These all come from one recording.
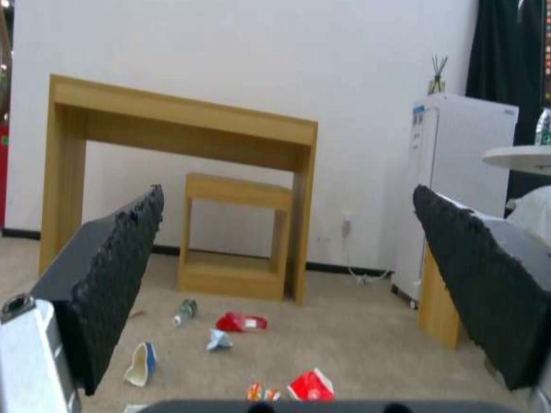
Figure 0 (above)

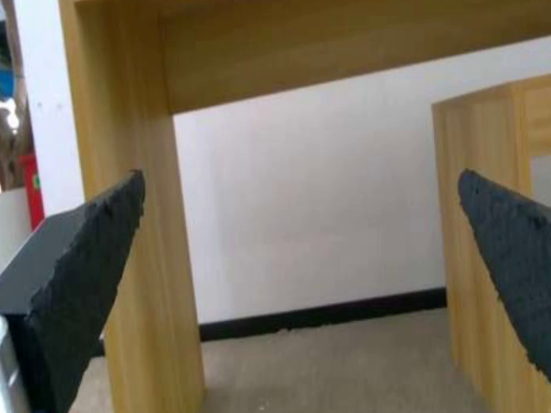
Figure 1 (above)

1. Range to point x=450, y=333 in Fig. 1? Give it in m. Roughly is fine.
It's 1.0 meters away.
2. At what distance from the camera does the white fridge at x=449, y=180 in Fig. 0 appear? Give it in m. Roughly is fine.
Maybe 1.8 meters.
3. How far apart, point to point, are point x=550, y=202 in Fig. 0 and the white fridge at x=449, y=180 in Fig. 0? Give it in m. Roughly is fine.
About 1.0 meters, straight-line.
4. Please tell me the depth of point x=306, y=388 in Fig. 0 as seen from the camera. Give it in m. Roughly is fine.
Roughly 0.9 meters.
